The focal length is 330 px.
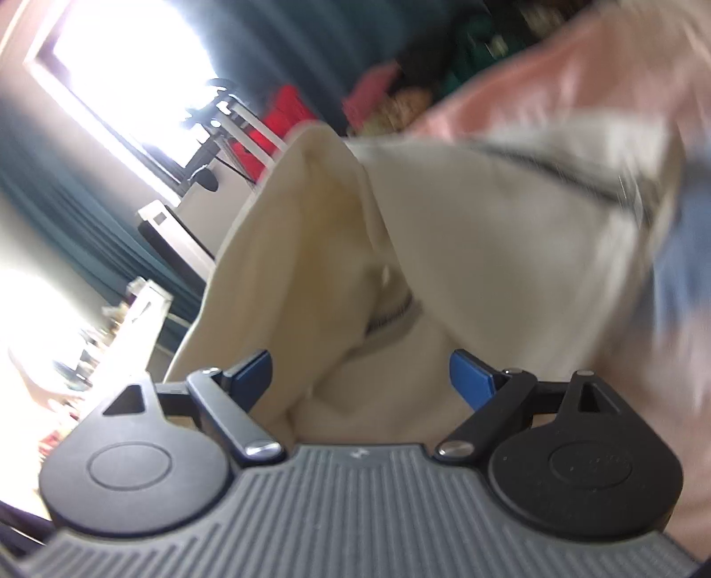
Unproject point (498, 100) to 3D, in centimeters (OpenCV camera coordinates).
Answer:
(16.1, -21.0, 32.7)

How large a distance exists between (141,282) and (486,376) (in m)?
1.81

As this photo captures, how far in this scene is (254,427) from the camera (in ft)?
0.21

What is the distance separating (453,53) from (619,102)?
907mm

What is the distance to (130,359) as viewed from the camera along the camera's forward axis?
1.15 m

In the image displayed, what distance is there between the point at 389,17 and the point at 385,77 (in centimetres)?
31.9

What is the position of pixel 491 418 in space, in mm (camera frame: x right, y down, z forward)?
(30, 32, 68)

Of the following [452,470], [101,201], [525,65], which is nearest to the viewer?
[452,470]

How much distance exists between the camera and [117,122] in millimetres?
1236

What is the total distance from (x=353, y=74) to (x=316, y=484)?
142.7 cm

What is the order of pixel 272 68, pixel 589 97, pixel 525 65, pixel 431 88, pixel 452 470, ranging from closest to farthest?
pixel 452 470
pixel 589 97
pixel 525 65
pixel 431 88
pixel 272 68

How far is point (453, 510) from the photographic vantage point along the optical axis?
41 millimetres

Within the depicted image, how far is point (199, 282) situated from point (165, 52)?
1186 mm

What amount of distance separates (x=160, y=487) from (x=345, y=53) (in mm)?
1442

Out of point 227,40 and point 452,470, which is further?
point 227,40

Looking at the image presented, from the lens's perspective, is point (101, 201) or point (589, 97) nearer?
point (589, 97)

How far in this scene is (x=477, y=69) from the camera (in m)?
0.85

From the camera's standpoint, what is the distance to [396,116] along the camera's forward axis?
101.2 cm

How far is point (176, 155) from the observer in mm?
1396

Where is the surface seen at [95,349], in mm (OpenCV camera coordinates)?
(-1387, 372, 1272)

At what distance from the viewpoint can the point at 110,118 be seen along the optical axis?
3.976 ft

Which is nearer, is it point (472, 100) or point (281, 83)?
point (472, 100)

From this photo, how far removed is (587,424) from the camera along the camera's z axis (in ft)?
0.18
